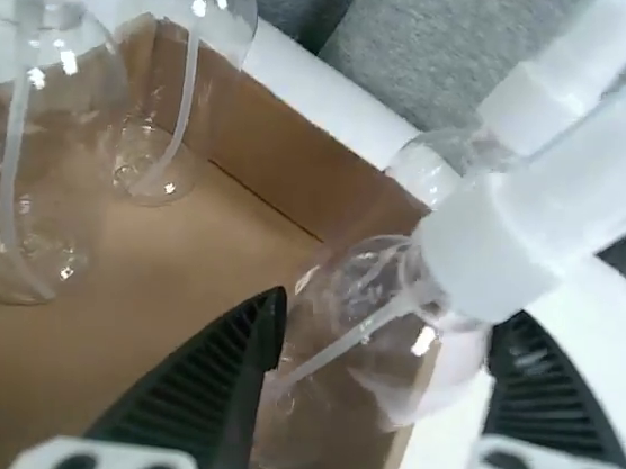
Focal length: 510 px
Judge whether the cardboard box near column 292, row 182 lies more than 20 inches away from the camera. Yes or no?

no

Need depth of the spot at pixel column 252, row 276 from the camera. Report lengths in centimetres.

22.2 centimetres

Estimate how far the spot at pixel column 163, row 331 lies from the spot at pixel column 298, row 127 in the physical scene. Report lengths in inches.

3.9 inches

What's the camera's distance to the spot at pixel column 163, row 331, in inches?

7.6 inches

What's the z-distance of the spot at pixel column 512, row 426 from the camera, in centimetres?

8.3 centimetres

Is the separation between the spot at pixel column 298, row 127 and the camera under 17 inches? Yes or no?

yes

